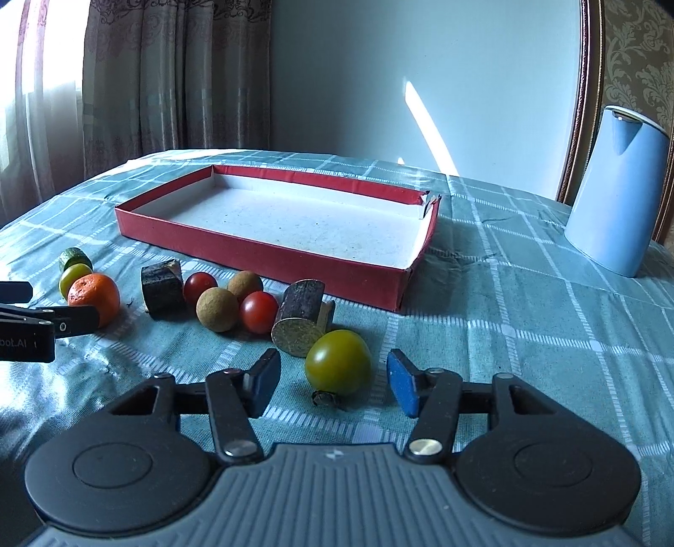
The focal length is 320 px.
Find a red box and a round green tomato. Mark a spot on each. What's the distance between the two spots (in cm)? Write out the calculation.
Red box: at (352, 234), depth ~ 32.2 cm
Round green tomato: at (338, 365), depth ~ 14.9 cm
Gap across the image ~ 9.0 cm
Depth gap = 32.2 - 14.9 = 17.3 cm
Total distance = sqrt(gap across the image**2 + depth gap**2) = sqrt(9.0**2 + 17.3**2) = 19.5 cm
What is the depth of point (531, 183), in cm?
87.2
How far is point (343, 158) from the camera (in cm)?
62.3
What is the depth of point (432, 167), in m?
1.053
